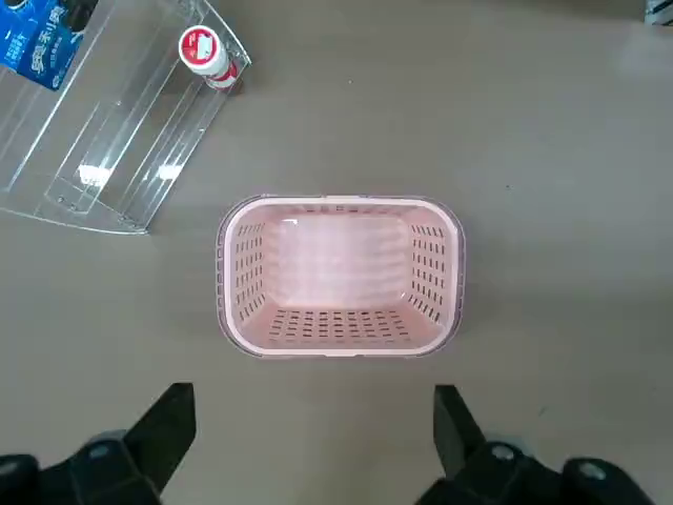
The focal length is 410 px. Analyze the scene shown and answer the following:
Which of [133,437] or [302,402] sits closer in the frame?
[133,437]

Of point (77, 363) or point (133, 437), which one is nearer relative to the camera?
point (133, 437)

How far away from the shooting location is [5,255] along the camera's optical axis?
646 mm

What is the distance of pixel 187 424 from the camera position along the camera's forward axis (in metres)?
0.137

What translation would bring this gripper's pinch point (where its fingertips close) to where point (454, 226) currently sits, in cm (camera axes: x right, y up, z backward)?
(14.8, 8.9, -33.3)

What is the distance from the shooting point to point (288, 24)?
24.44 inches

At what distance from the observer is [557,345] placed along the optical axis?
0.699 m

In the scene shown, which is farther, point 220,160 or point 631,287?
point 631,287

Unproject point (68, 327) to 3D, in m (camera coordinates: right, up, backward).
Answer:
(-0.442, -0.114, -0.664)

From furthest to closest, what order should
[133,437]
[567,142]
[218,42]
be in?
[567,142] > [218,42] > [133,437]

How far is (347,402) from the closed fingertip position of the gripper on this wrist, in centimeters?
57.5

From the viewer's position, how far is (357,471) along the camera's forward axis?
2.335 feet

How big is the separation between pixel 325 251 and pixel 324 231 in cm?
3.2

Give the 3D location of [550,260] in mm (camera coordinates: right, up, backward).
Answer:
(356, -3, -680)

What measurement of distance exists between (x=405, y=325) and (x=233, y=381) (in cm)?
31.0

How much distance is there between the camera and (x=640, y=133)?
26.01 inches

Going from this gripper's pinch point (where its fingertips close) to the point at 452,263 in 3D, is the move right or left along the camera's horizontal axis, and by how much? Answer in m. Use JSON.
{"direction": "right", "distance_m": 0.149}

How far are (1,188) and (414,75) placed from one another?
2.083 feet

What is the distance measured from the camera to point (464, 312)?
686 millimetres

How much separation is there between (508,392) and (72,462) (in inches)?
28.81

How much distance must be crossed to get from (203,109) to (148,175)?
0.133 m

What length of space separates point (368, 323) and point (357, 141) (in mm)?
285

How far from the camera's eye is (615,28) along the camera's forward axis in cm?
63.9

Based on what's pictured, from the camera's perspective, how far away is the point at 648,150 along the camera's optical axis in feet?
2.180

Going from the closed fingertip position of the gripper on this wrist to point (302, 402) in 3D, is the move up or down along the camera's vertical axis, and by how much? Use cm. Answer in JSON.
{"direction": "down", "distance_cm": 19.5}

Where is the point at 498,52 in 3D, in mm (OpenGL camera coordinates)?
(253, 325, -637)

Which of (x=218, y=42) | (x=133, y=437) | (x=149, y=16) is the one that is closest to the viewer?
(x=133, y=437)
